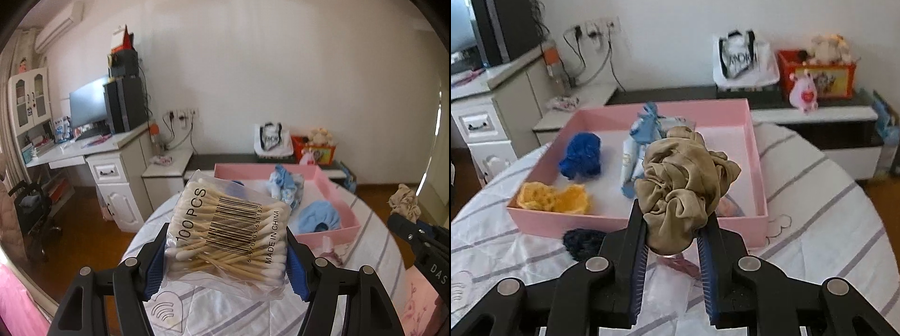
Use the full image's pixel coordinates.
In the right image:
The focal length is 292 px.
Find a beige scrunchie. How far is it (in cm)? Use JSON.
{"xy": [683, 180], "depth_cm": 10.7}
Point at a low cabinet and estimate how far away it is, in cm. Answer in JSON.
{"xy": [815, 114], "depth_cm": 111.1}
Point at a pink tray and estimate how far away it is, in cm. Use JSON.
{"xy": [611, 222], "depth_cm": 27.8}
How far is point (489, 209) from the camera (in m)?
0.371
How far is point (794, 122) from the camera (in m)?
1.105
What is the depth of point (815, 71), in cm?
114.4
